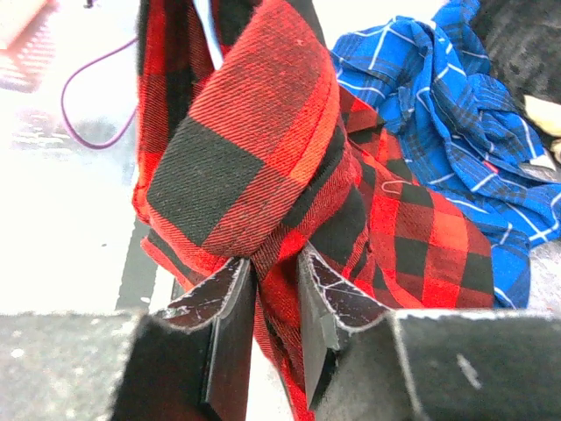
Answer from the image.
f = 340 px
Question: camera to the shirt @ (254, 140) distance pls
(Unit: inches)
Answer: roughly 5in

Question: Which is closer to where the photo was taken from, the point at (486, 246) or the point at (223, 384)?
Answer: the point at (223, 384)

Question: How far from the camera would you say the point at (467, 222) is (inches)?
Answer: roughly 15in

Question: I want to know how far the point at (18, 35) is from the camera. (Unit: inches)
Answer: roughly 24in

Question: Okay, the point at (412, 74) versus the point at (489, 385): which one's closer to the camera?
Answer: the point at (489, 385)

